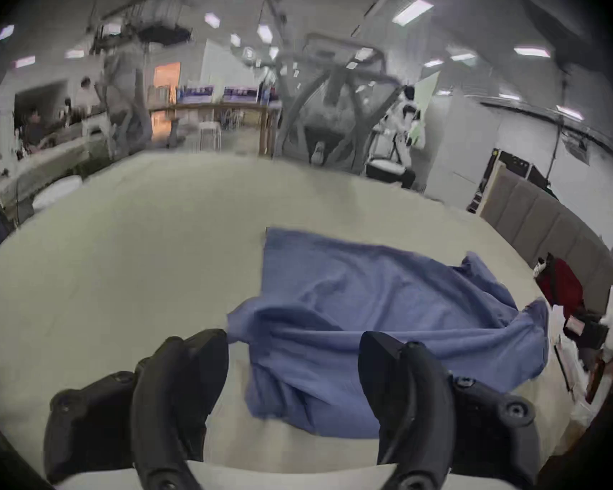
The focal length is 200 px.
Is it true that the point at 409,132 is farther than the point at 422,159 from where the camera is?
No

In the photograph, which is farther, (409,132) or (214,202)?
(409,132)

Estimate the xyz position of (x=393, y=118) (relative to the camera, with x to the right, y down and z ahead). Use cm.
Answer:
(118.8, -168.5, 225.4)

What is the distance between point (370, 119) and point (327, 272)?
2.549 ft

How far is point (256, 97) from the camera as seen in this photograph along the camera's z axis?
1.459m

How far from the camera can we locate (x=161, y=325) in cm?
18.7

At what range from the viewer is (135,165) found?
0.602 meters

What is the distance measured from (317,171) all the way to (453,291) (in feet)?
2.242

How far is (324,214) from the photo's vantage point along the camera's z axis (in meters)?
0.499

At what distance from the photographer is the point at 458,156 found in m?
2.346

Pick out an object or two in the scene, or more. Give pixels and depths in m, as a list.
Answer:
- shirt (376, 304): 0.279 m

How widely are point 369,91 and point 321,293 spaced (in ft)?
2.569

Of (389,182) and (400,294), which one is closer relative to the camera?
(400,294)

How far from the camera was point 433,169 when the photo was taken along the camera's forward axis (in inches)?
101.07

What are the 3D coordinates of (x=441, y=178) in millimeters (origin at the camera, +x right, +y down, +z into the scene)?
(2086, -1016, 2601)

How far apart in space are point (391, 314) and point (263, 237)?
0.254m

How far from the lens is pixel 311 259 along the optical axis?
1.101ft

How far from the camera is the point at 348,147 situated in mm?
896
